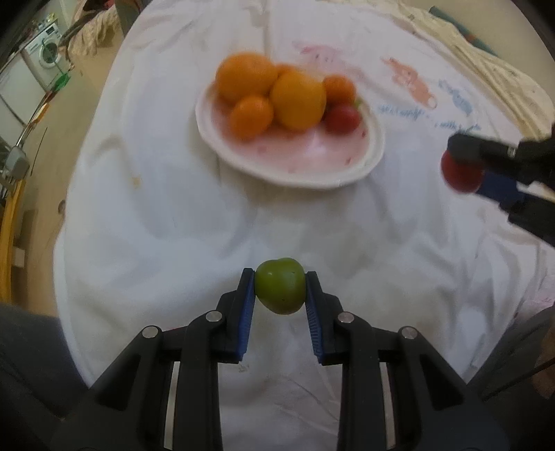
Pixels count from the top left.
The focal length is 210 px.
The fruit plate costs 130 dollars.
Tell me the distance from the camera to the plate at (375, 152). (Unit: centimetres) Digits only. 18.9
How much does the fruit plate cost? The fruit plate costs 130 dollars.
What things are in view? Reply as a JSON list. ["plate", "orange fruits", "red fruits", "green fruit", "white cloth", "black grippers"]
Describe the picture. A black gripper holds a small green fruit over a white cloth, with a plate of orange and red fruits beyond it and another black gripper holding a red fruit on the right.
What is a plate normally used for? A plate is normally used for holding or serving food.
